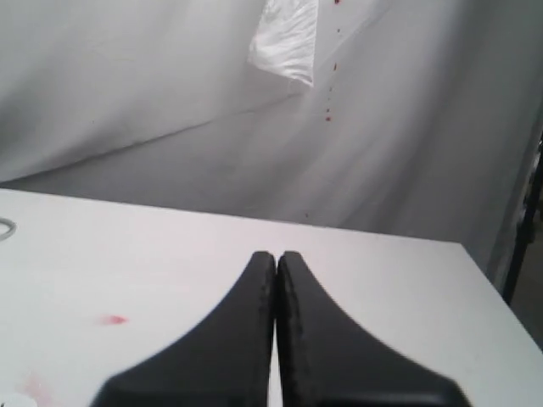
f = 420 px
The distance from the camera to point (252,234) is 660mm.
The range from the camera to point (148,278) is 522mm.
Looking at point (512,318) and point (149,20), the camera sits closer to point (512,318).
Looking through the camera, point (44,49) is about 852mm away.
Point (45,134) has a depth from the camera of 923mm.
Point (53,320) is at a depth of 437mm.
